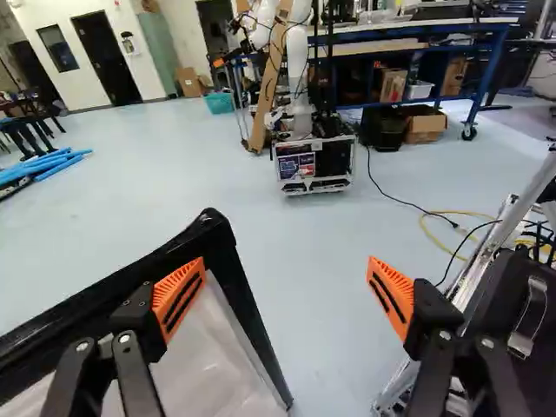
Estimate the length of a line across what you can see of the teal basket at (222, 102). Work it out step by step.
Real size ≈ 46.3 cm
Endpoints: (207, 104), (231, 101)
Size in the image = √((231 - 207)² + (104 - 101)²) = 24 px
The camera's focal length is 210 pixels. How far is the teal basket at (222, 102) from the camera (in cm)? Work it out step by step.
Depth = focal length × real size / size in the image = 210 × 46.3 / 24 = 405.1 cm
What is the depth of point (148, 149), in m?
2.805
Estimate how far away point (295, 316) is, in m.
0.904
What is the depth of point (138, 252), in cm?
130.3
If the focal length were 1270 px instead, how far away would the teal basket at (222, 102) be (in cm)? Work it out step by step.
Depth = focal length × real size / size in the image = 1270 × 46.3 / 24 = 2450.0 cm
